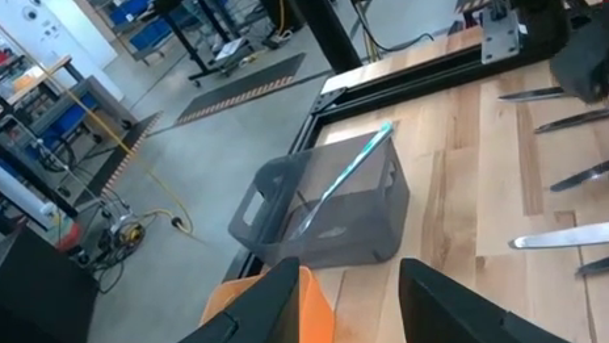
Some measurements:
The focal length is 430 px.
Which way, right or left, should the green-handled knife at [595, 234] be pushed, as seen from the camera, to bring it to the middle of the picture?
=> left
Suppose the right side of the image were blacked out. Would the green-handled knife at [595, 234] be hidden?
=> yes
